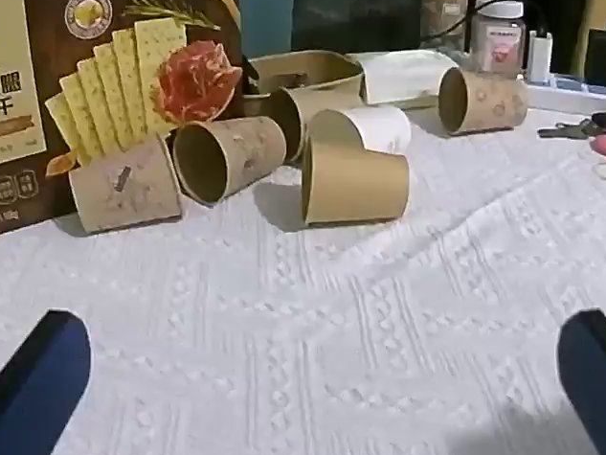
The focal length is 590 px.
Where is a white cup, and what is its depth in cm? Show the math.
Pixel: (378, 128)
Edge pixels: (310, 122), (411, 131)
Apparent size = √((411 − 310)² + (131 − 122)²) = 101 px
Physical size ≈ 9.9 cm
Distance = focal length × physical size ÷ apparent size = 590 × 9.9 ÷ 101 = 57.8 cm
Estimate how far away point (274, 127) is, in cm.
54.7
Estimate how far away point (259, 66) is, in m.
0.69
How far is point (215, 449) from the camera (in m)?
0.28
